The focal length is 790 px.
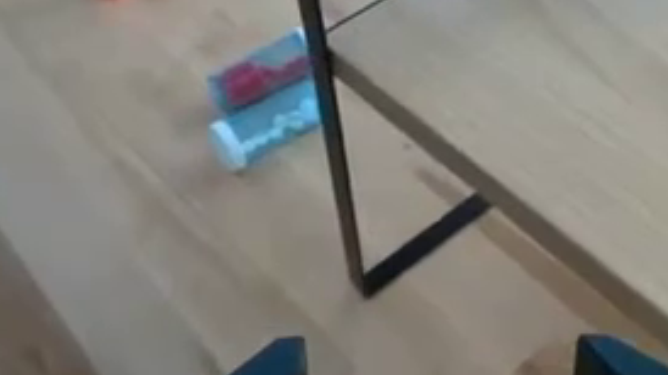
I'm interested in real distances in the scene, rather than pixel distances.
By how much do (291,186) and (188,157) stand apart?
0.06 m

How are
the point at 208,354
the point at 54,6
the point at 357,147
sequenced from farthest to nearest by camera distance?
1. the point at 54,6
2. the point at 357,147
3. the point at 208,354

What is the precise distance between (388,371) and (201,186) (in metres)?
0.15

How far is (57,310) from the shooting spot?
0.38m

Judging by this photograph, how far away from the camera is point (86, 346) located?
36.3 cm

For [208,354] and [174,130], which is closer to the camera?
[208,354]

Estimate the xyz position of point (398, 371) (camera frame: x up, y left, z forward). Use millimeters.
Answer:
(-80, -28, 339)

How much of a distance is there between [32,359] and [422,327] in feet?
0.58

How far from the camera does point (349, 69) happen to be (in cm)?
24.7

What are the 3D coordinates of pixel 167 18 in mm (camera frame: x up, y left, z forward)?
(106, 104, 512)

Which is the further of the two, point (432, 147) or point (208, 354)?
point (208, 354)

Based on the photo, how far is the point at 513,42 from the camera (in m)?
0.24

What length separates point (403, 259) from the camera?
372 millimetres

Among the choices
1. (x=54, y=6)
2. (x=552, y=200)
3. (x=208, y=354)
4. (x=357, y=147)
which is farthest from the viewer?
(x=54, y=6)

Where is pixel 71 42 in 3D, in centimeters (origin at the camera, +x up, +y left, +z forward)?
(8.9, 16.1, 50.5)

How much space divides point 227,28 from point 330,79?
25.4 cm

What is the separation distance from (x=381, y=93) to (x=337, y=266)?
15.5 cm

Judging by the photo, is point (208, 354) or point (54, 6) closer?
point (208, 354)

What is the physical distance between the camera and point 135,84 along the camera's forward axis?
0.47m

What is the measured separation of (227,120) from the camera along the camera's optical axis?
0.42 meters

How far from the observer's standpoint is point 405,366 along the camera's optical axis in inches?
13.39

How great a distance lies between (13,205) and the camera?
0.42m

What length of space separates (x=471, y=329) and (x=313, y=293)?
0.07 m
